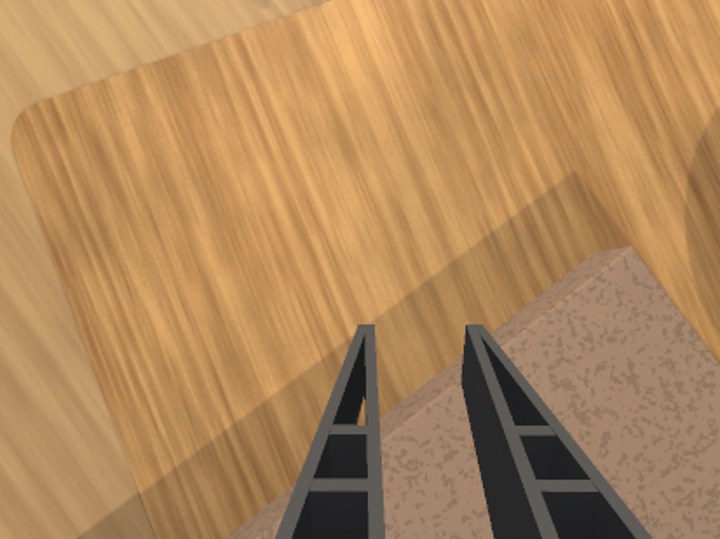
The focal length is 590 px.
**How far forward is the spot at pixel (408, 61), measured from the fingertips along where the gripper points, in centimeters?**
13.2 centimeters.

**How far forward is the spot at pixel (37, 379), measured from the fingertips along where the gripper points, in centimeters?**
6.7 centimeters.

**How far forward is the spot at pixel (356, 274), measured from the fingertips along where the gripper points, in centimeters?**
9.2 centimeters.

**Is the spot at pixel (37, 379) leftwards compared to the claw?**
Yes.

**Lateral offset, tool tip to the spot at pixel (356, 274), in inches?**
0.4 inches left.

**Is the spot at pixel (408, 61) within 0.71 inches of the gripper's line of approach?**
No.

